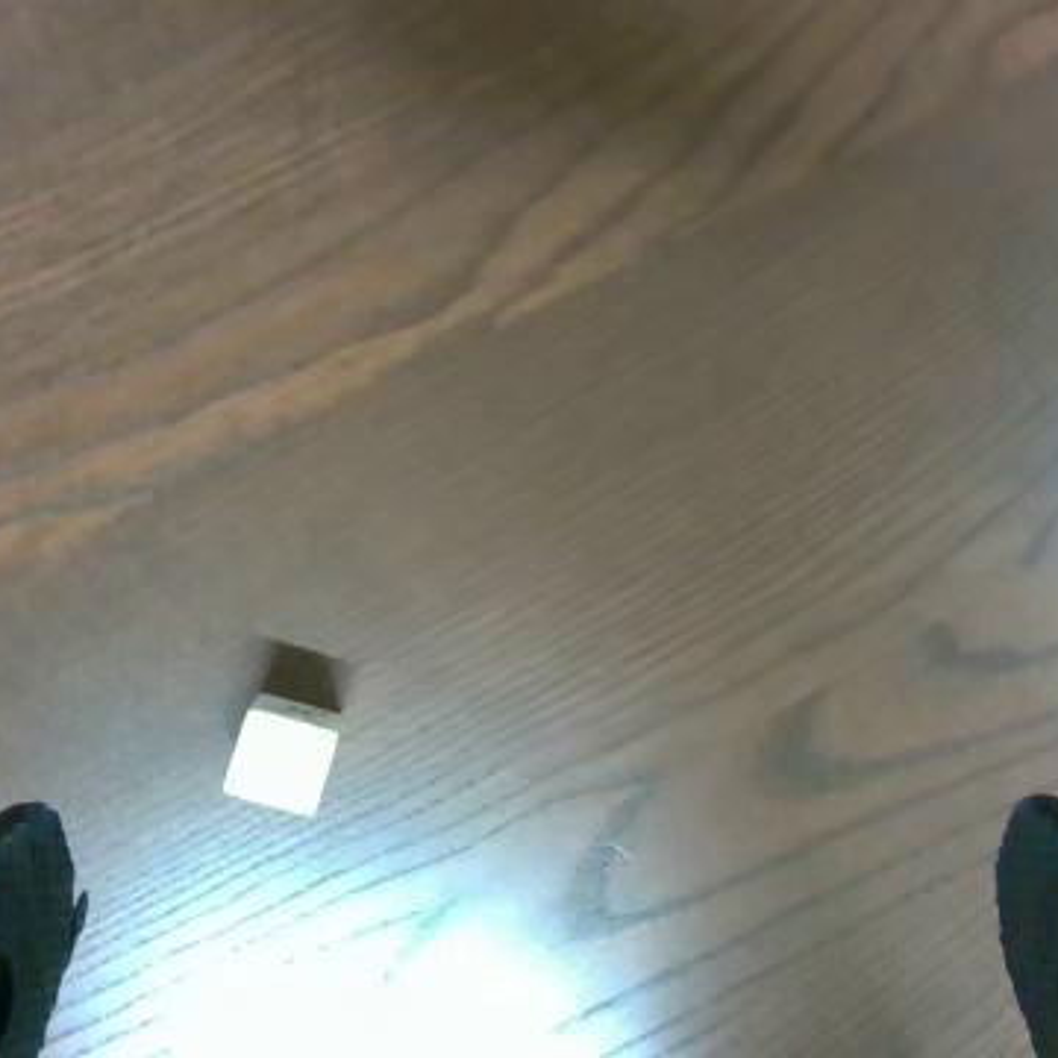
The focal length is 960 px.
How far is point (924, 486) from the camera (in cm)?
37.6
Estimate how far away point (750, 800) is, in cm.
36.8
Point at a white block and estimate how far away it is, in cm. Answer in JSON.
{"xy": [277, 765], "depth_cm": 31.4}
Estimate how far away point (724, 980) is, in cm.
36.7
